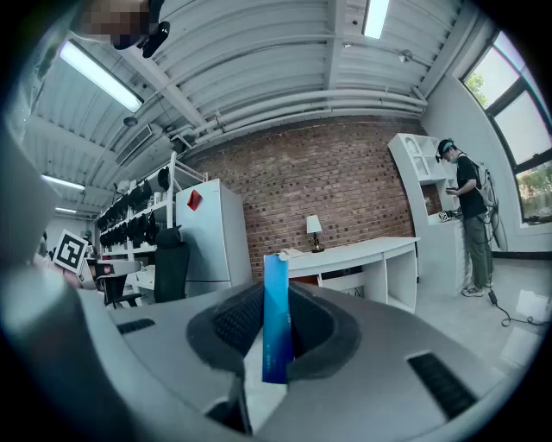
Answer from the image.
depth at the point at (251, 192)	158.7 cm.
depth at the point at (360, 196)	135.9 cm.
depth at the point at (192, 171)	140.4 cm.
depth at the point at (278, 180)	154.5 cm.
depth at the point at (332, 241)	136.6 cm.
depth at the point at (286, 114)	145.6 cm.
